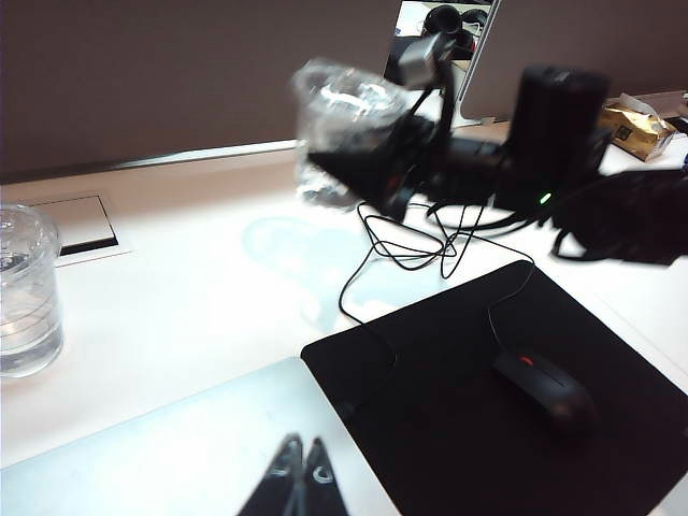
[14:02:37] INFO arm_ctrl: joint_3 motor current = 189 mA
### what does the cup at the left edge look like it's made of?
clear plastic

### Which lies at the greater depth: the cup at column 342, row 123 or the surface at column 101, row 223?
surface at column 101, row 223

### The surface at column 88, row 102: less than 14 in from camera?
No.

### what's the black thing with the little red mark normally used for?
moving a computer's cursor

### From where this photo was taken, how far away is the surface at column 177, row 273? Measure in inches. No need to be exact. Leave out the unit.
21

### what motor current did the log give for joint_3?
189 mA

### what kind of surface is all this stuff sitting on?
it's all on a white desk or tabletop.

